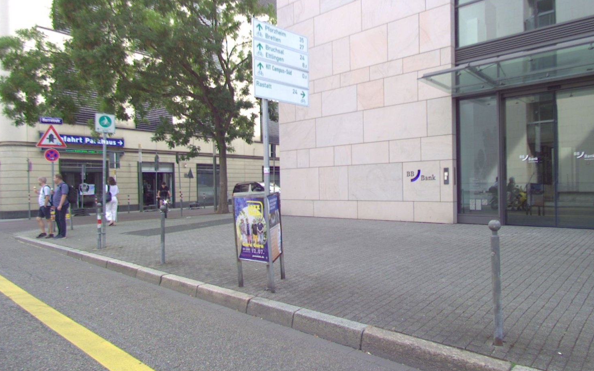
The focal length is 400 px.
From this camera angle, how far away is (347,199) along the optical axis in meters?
13.0

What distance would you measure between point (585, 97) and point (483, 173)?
7299mm

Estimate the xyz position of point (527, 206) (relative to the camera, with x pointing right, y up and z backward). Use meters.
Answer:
(9.59, -0.87, -16.21)

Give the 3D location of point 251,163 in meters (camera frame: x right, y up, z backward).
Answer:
(-4.19, 2.03, -37.92)

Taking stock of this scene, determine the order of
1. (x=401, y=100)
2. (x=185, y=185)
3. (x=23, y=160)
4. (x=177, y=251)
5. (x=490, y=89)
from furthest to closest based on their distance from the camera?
(x=185, y=185) → (x=23, y=160) → (x=401, y=100) → (x=490, y=89) → (x=177, y=251)

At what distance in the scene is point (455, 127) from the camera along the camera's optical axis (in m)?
10.6

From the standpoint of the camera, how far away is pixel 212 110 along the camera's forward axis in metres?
19.4

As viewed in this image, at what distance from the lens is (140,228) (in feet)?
43.4

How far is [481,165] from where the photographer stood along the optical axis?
27.4 m

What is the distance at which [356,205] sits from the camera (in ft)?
41.8

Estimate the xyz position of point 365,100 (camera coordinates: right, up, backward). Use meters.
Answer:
(2.13, 2.56, -12.44)

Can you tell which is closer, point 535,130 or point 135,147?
point 535,130

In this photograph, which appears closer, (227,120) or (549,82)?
(549,82)

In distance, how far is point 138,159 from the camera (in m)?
29.3

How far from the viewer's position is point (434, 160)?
35.7 ft

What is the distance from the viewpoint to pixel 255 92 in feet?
17.1

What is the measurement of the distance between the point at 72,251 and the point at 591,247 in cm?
1072

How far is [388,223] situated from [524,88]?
4.79 m

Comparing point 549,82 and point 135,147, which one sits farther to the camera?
point 135,147

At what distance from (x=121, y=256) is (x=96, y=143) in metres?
15.9

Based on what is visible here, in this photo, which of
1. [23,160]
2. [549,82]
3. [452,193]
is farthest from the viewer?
[23,160]

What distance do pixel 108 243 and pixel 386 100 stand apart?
8435 millimetres

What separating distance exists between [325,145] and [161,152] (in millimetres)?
20603
